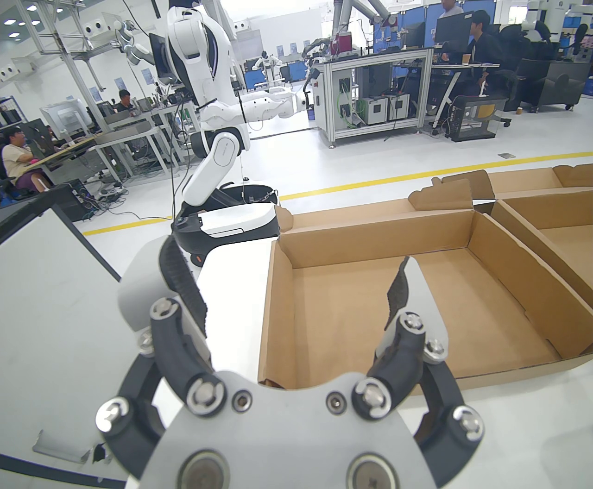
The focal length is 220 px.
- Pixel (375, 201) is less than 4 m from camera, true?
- Yes.
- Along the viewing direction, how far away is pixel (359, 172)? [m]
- It's 2.261 m away.
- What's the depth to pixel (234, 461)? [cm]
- The camera is 4.8 cm from pixel (234, 461).
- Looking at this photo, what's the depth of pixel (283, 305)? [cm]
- About 28.2 cm from the camera.
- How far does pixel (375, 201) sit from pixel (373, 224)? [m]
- That's roughly 1.641 m.
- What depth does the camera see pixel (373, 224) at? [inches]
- 13.8 in.
